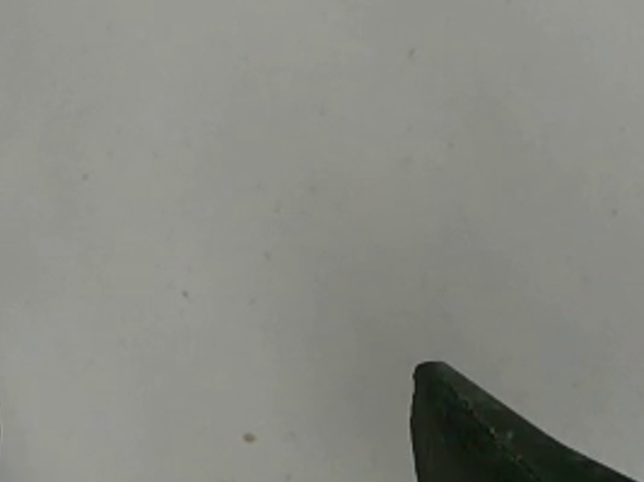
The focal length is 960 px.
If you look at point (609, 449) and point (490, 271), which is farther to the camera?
point (490, 271)

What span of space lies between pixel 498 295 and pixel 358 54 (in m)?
0.108

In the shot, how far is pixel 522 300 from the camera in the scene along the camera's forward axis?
0.342 meters

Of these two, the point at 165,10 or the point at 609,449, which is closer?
the point at 609,449

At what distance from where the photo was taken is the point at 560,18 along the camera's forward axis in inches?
13.12

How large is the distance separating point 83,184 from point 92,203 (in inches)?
0.45

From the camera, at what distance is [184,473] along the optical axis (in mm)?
427

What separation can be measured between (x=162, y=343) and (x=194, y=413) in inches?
1.40

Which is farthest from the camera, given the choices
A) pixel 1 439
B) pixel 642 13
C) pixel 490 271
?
pixel 1 439

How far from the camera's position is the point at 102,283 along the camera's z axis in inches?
17.87

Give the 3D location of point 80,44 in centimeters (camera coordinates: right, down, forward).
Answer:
(-11.8, -9.6, 46.0)

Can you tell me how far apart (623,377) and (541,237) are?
0.177ft

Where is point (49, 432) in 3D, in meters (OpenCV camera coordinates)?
(-0.140, 0.098, 0.476)

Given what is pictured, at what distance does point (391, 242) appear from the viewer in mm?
369

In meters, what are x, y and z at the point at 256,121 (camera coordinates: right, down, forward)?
(-0.028, -0.050, 0.403)

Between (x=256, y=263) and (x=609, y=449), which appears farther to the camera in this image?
(x=256, y=263)

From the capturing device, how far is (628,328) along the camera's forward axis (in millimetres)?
322

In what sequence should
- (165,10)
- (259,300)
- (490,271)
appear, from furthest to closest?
(165,10)
(259,300)
(490,271)

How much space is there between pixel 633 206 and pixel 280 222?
14.0 centimetres

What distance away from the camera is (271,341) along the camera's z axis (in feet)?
1.312

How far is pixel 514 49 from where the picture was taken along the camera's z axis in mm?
342

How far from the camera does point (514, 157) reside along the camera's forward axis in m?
0.343

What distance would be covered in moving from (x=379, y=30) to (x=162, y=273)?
14.8 cm
